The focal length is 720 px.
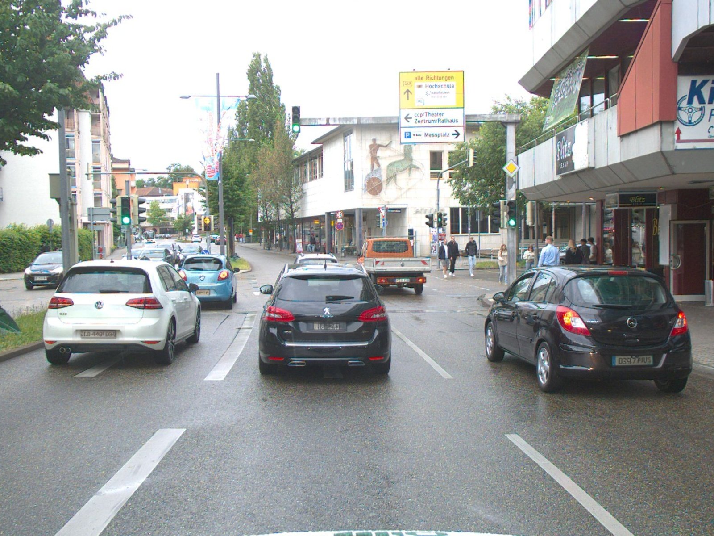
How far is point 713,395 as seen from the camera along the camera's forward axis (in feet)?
27.2

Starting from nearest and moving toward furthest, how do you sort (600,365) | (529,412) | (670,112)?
1. (529,412)
2. (600,365)
3. (670,112)

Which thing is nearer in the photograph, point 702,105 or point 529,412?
point 529,412

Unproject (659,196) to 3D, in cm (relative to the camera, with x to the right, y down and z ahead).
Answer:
(895, -202, 2135)

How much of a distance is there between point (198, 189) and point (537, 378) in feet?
137

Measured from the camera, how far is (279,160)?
256 feet

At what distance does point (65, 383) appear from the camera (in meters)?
9.36

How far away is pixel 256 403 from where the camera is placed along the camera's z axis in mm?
7782

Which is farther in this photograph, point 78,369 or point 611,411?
point 78,369

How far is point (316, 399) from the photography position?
8536 mm

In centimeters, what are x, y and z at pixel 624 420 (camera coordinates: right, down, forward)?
(290, 158, 786)

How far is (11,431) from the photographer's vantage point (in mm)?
6493

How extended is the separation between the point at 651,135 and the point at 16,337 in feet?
39.4

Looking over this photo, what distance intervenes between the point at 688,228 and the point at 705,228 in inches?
18.5

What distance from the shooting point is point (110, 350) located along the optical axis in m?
10.0

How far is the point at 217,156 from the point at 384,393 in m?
37.7

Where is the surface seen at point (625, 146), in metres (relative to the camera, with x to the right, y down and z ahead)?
(5.62, -2.43, 15.08)

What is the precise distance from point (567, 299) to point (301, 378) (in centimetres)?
335

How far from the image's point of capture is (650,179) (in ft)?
51.4

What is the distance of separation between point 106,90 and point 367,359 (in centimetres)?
768

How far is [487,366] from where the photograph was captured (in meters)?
10.6

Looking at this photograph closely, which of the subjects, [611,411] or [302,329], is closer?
[611,411]

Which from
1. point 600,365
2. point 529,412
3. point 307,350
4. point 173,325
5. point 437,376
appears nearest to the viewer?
point 529,412
